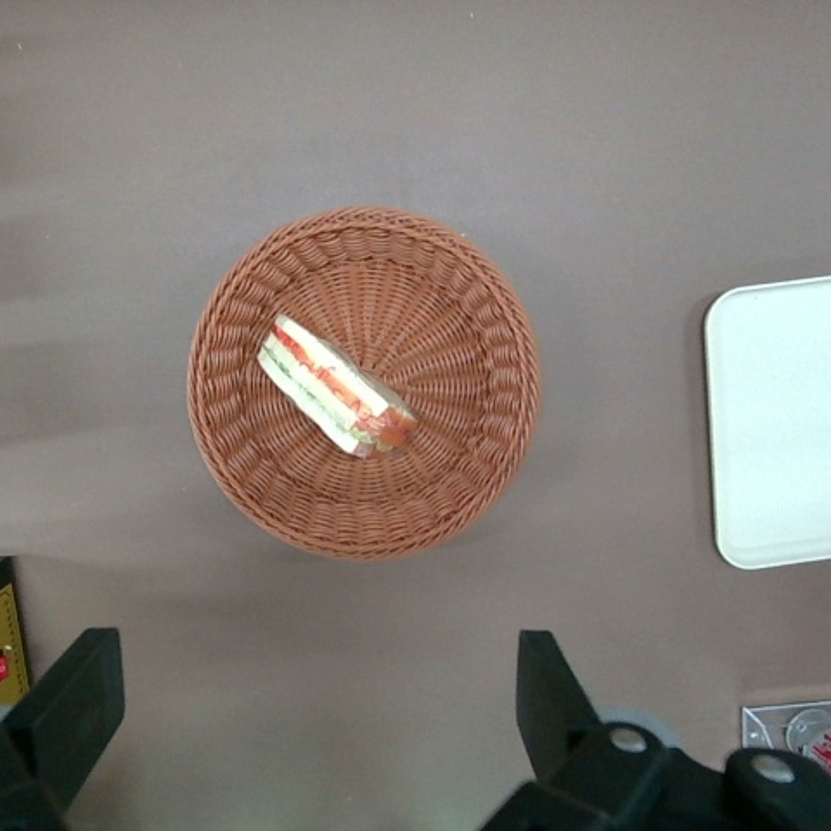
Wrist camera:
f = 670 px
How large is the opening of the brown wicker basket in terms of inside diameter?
275 mm
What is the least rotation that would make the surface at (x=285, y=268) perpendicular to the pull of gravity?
57°
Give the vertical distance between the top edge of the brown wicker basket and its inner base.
44 mm
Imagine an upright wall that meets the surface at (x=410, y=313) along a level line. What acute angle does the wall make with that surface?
89°
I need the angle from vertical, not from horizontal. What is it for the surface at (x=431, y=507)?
44°
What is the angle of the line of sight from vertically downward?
9°
